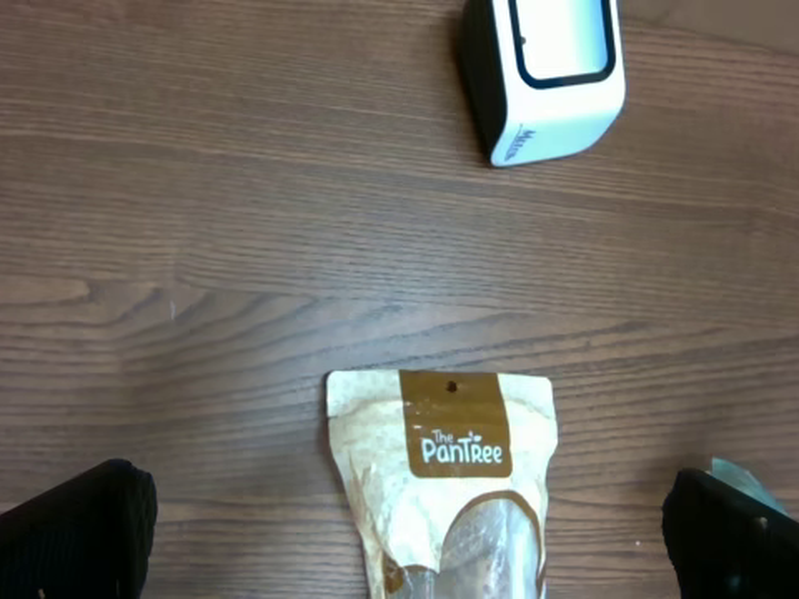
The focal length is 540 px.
How far forward along the tool axis does the brown PanTree snack pouch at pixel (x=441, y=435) sit relative to the gripper's fingertips in cm?
Along the tool axis, the brown PanTree snack pouch sits beyond the tool tip by 17.8 centimetres.
Could you work out how far sideways the hand needs to shift to line up with the brown PanTree snack pouch in cm?
Taken left-right from the claw, the brown PanTree snack pouch is located 2.1 centimetres right.
